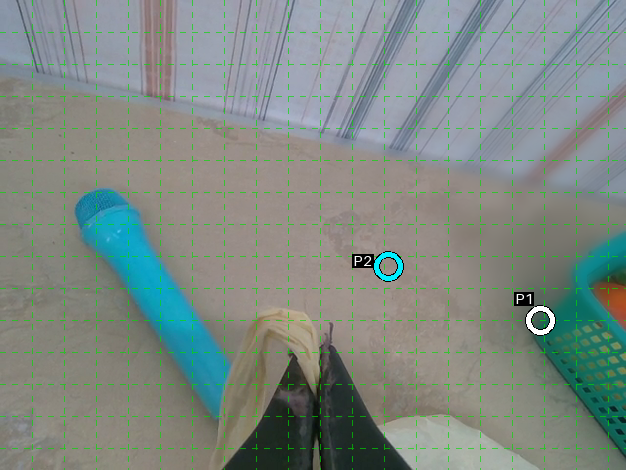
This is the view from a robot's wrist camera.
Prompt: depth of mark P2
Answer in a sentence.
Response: The distance between the lens and mark P2 is 42.8 centimetres.

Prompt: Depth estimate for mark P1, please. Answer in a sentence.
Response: Relative to the camera, mark P1 sits at a depth of 45.0 centimetres.

